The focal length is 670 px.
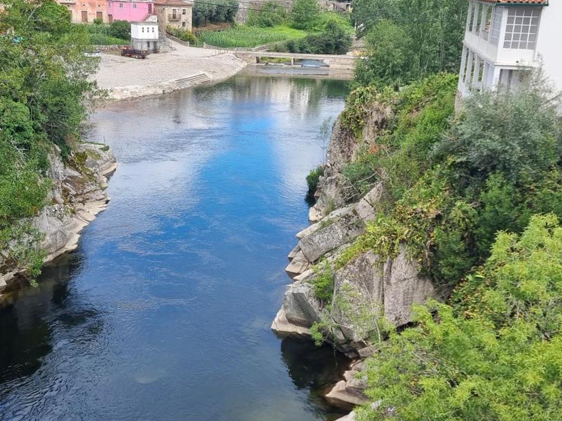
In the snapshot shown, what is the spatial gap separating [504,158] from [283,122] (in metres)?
39.6

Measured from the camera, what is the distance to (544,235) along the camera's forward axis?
16.2 m

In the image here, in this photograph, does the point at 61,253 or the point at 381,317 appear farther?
the point at 61,253

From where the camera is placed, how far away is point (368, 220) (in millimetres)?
28034

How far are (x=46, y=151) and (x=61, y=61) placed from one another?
16.4 feet

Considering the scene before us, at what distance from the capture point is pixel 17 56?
29.1 meters

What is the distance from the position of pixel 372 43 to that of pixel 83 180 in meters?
25.4

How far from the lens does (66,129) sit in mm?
36809

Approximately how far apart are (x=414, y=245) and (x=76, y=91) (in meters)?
20.4

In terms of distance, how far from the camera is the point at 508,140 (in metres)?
23.9

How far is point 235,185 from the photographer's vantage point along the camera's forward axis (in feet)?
142

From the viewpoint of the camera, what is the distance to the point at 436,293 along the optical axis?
25.2m

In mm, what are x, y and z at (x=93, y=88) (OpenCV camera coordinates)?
(-10848, -7060, 38715)

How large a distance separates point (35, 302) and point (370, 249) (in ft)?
47.2

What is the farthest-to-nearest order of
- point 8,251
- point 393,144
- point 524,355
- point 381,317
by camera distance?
point 393,144 → point 8,251 → point 381,317 → point 524,355

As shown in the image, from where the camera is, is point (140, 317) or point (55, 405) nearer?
point (55, 405)

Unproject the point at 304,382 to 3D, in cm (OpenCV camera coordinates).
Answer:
(85, 612, 2397)

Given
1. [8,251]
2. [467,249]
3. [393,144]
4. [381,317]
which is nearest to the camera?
[381,317]

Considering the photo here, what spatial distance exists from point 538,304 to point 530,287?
3.69 ft

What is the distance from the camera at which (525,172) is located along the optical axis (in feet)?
77.6

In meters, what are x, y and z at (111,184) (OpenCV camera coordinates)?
(-11.02, -1.71, 43.66)

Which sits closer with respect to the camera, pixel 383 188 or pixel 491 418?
pixel 491 418

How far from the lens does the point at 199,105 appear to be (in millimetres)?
69195
